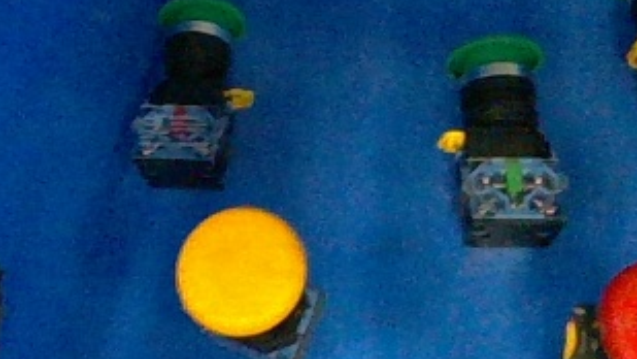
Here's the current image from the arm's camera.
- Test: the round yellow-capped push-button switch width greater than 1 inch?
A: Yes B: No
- A
